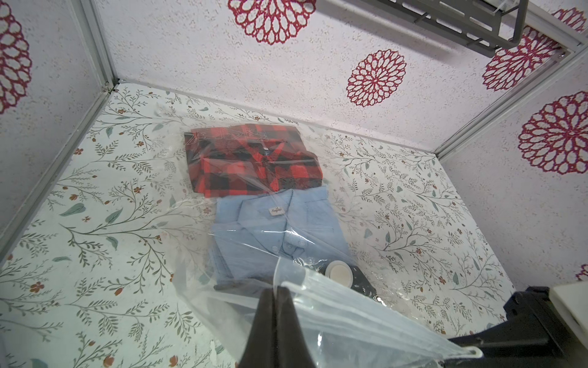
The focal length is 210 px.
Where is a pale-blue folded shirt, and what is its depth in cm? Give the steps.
Location: (279, 229)
Opposite edges: (214, 241), (339, 224)
Size in pixels = sqrt((339 - 214)^2 + (241 - 224)^2) = 126 px
Actual size ≈ 27.7 cm
Distance from the camera = focal length * actual size / size in pixels = 210 * 27.7 / 126 = 46.2 cm
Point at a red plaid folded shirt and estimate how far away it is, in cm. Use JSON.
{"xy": [254, 163], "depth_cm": 50.5}
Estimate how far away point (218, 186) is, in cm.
44.7
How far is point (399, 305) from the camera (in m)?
0.426
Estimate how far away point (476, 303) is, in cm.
48.5
